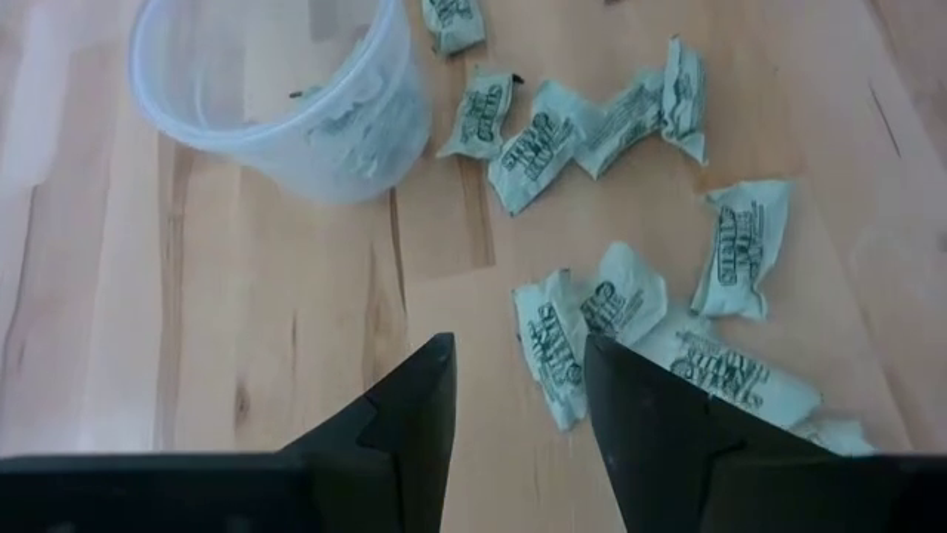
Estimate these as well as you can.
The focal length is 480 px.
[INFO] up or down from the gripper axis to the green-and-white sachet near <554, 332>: Down
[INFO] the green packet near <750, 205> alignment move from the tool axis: Right: 0.10 meters; up: 0.02 meters
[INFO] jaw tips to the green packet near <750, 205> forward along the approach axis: 0.09 meters
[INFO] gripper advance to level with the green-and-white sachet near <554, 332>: 0.07 meters
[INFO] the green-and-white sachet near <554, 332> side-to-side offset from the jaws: Right: 0.02 meters
